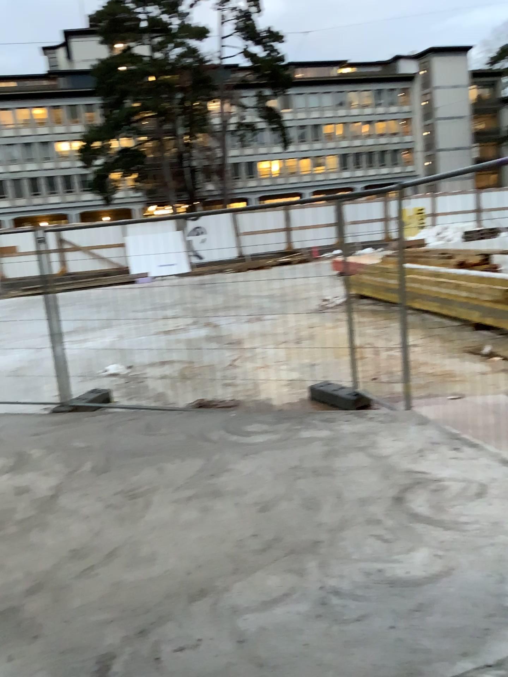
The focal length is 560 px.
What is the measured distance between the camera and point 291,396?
4820mm

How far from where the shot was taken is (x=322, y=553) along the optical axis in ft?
8.14

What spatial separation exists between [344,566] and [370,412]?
2163 millimetres

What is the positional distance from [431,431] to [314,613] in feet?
6.66

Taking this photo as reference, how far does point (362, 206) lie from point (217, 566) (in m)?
3.02

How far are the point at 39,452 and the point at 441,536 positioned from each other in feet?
10.4

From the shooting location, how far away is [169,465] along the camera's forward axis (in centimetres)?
381

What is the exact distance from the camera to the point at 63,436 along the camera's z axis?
4750mm

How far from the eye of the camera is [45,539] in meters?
2.98

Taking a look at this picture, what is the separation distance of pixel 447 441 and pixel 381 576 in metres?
1.54

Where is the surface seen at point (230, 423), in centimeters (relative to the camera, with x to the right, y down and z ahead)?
(-18, 75, 459)

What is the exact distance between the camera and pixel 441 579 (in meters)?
2.18

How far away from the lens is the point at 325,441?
3893mm

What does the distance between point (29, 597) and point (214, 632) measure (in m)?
0.92

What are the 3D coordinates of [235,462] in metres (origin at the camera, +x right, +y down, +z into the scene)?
(-0.11, 0.87, 3.70)

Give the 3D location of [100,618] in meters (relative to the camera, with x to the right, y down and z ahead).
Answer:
(-0.60, 1.13, 2.20)

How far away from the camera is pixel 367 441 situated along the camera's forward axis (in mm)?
3781

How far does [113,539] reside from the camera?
2867mm
